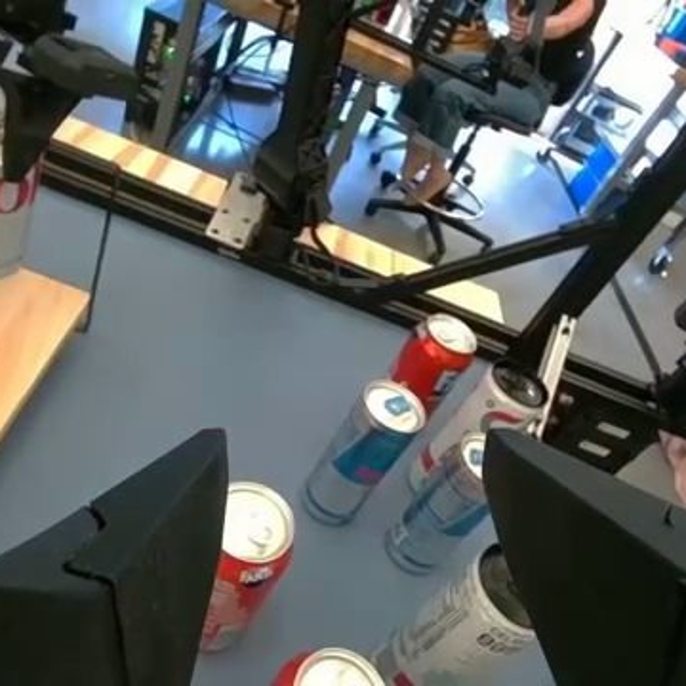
Compute the distance from the fingertips to the blue-tabbed can @ [443, 515]. Answer: 42.0 cm
